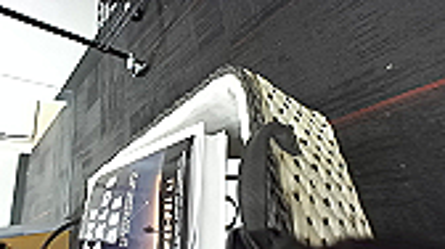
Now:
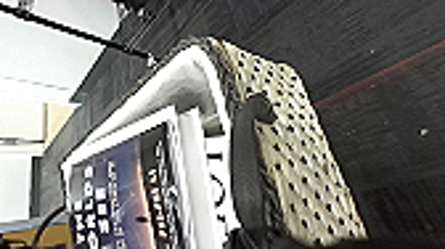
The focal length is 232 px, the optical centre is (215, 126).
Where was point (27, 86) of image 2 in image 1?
[8, 81]
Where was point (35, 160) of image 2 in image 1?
[23, 157]
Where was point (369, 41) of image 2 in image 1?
[385, 53]
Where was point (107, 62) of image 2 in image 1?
[92, 62]
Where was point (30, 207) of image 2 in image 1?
[12, 209]
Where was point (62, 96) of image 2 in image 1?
[46, 94]
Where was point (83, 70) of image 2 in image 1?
[68, 67]
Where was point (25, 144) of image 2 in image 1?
[13, 140]
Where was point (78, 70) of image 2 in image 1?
[62, 67]
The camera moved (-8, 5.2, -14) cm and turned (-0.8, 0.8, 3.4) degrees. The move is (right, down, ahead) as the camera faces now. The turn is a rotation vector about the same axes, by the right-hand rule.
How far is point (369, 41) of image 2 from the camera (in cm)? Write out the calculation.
In image 1: (385, 53)
Lens distortion: small
Without the rotation = (385, 53) rotated by (0.8, -0.8, -3.4) degrees = (376, 40)
Disparity in x = 376 - 369 = 7 px, too small to triangulate
Depth ≈ 57.4 cm
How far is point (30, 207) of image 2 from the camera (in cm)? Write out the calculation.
In image 1: (12, 209)
Lens distortion: small
Without the rotation = (12, 209) rotated by (0.8, -0.8, -3.4) degrees = (13, 218)
Disparity in x = 13 - 30 = -17 px
Pixels from centre = 13 - 215 = -202 px
Depth = (focal length × move right - pixels from centre × move ahead) / disparity = (232 × (-8) - (-202) × (-14)) / (-17) = (-1856 - 2828) / (-17) = -4684 / (-17) = 275.5 cm
